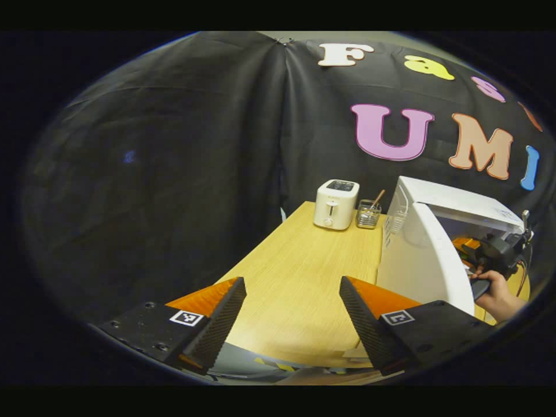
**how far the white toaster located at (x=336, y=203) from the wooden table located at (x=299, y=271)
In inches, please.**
Looks like 10.1 in.

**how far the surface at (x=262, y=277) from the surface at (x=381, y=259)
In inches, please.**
Looks like 12.2 in.

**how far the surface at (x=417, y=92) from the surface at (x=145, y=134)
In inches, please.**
Looks like 34.0 in.

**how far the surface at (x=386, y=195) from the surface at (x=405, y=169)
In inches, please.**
Looks like 5.6 in.

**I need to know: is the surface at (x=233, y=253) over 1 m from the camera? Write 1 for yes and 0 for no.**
0

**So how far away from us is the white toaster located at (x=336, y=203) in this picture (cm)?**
It's roughly 53.7 cm from the lens.

